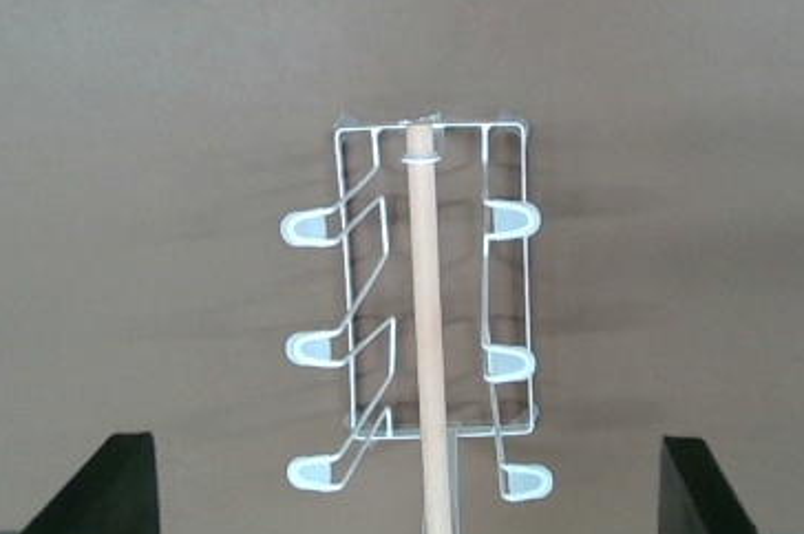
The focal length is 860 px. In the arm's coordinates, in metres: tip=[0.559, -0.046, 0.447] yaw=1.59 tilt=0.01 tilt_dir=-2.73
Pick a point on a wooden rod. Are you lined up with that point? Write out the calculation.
Wooden rod: pixel (418, 133)
Where the gripper would land: (450, 200)
Error right in the image: about -0.011 m
Error up in the image: about 0.056 m
Image right, in the arm's axes = (cos(yaw), sin(yaw)) = (cos(1.59), sin(1.59)) = (-0.019, 1.000)
Image up, in the arm's axes = (-sin(yaw), cos(yaw)) = (-1.000, -0.019)
Move = error right * image right + error up * image up = -0.011 * (-0.019, 1.000) + 0.056 * (-1.000, -0.019) = (-0.056, -0.012) m
Target = tip + move = (0.559, -0.046) + (-0.056, -0.012) = (0.503, -0.058) m
Distance to move = sqrt((-0.056)^2 + (-0.012)^2) = 0.057 m
Lined up (within 0.02 m)? 0.057 >= 0.02, so no
